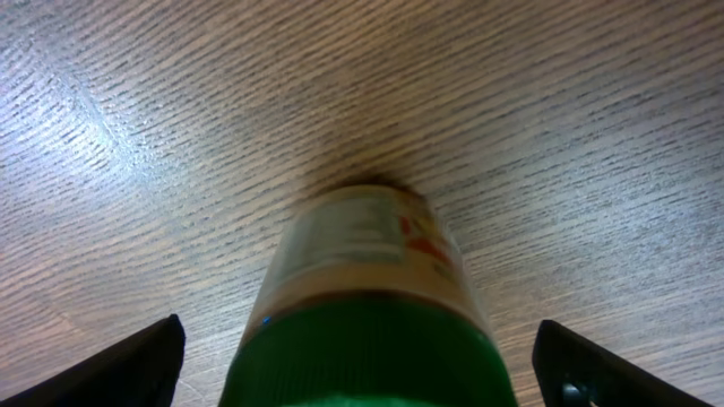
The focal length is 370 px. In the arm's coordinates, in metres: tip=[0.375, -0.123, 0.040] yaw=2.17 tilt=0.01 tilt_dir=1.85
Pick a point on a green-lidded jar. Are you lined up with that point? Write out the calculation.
Green-lidded jar: pixel (368, 334)
Going straight down, the gripper lands at: (357, 239)
Offset right in the picture ≈ 0.002 m
Offset up in the picture ≈ 0.021 m, after correcting for the viewing angle (in raw pixels, the point is below the landing spot)
Picture right, in the arm's axes = (cos(yaw), sin(yaw)) = (cos(2.17), sin(2.17)) = (-0.564, 0.826)
Picture up, in the arm's axes = (-sin(yaw), cos(yaw)) = (-0.826, -0.564)
Move = offset right · picture right + offset up · picture up = 0.002 · (-0.564, 0.826) + 0.021 · (-0.826, -0.564) = (-0.018, -0.010) m
Goal = tip + move = (0.375, -0.123) + (-0.018, -0.010) = (0.357, -0.133) m
Distance to move = √((-0.018)² + (-0.010)²) = 0.021 m
Lined up (within 0.02 m)? 0.021 ≥ 0.02, so no
